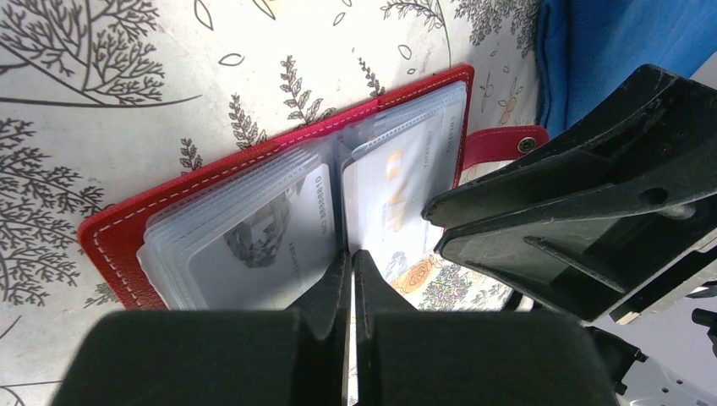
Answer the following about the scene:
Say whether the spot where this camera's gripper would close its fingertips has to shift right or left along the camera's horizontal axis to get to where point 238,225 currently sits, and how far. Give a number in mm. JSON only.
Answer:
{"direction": "left", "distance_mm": 32}

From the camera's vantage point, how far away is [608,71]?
0.209 meters

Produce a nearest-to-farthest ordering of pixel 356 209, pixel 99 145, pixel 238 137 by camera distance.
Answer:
pixel 99 145, pixel 238 137, pixel 356 209

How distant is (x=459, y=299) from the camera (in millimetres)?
318

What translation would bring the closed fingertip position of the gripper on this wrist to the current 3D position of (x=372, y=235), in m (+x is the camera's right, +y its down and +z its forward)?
(0.007, -0.007, 0.003)

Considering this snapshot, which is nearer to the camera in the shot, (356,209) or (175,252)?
(175,252)

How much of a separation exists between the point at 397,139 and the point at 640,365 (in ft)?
1.594

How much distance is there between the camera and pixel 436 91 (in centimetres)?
15.1

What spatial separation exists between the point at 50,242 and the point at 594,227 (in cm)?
18.1

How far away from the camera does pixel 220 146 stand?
105 mm

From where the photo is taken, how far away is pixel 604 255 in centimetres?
15.6

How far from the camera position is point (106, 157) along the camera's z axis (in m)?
0.087

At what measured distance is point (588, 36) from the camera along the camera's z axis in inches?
7.24

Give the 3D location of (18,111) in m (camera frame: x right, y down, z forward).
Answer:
(-0.069, -0.019, 0.073)

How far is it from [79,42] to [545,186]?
17.6 cm

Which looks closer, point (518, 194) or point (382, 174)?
point (382, 174)

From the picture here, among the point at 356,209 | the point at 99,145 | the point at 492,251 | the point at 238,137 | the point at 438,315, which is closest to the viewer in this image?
the point at 438,315

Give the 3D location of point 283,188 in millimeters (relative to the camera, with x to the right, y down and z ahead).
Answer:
(-23, -6, 109)

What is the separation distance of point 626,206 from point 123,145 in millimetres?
163

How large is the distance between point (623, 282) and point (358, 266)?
11.6cm

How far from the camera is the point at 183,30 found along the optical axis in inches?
3.35

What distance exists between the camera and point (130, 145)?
0.089m

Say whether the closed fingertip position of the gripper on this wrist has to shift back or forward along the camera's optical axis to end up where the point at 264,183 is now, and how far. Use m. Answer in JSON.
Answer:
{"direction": "back", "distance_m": 0.044}

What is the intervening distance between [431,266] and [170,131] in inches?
7.41

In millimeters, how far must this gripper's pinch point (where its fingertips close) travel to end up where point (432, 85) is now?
76

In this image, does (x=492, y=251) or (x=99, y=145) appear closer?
(x=99, y=145)

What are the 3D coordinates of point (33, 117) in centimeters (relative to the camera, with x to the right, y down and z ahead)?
(-6.8, -1.8, 7.5)
